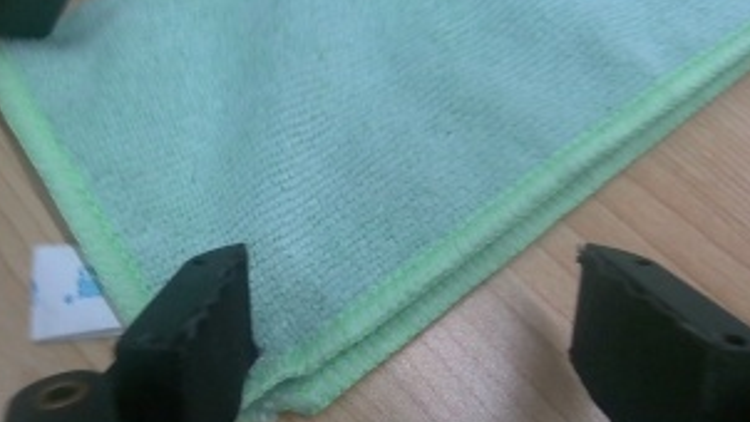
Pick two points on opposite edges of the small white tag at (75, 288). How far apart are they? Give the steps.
Real size: about 1.9 cm
Endpoints: (75, 251), (75, 338)
Size in the image = 338 - 251 = 87 px
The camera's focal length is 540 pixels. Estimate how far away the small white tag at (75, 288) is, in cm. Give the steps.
Depth = focal length * real size / size in the image = 540 * 1.9 / 87 = 11.8 cm
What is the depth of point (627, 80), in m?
0.14
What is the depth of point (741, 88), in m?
0.14
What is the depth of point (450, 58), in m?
0.14
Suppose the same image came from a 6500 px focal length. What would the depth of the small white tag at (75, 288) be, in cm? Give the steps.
Depth = focal length * real size / size in the image = 6500 * 1.9 / 87 = 142.0 cm
